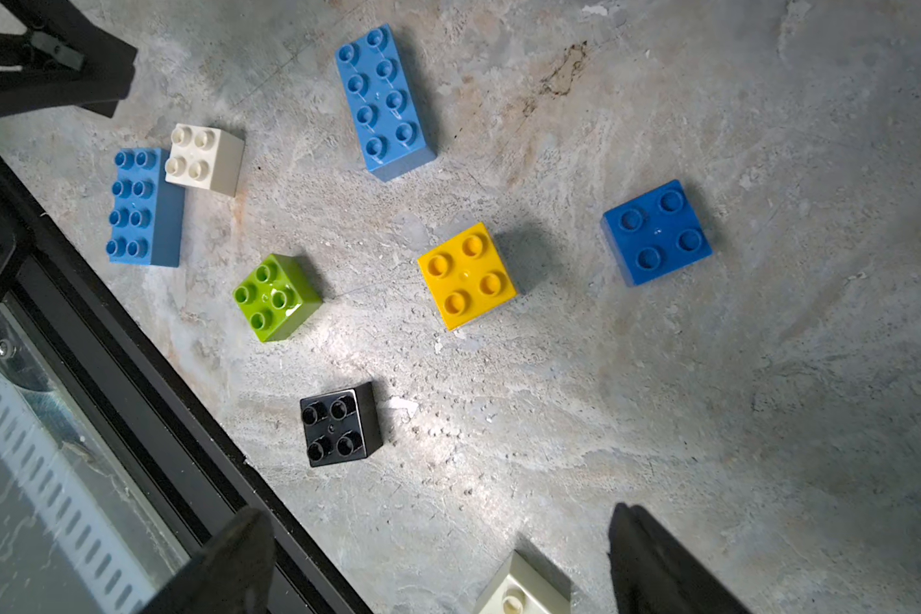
If only the left half of the picture were kept, would the dark-blue square at (652,229) be cropped out?
yes
If the camera were level and pointing due south, would the dark-blue square at (652,229) be toward the east or west?
west
Viewing the camera frame through a mirror by mistake, on which side of the gripper would the lime-green brick at (276,299) seem to be, right or left?
right
